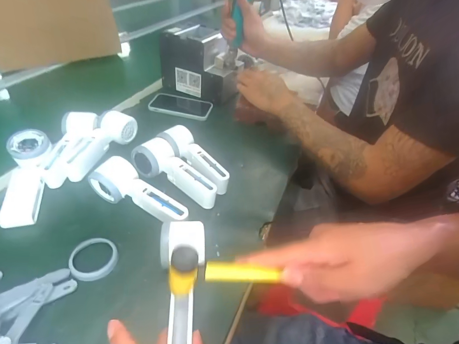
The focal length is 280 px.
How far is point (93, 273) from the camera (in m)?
0.367
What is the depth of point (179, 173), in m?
0.453
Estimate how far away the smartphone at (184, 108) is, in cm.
69.3
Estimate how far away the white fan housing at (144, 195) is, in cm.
43.1
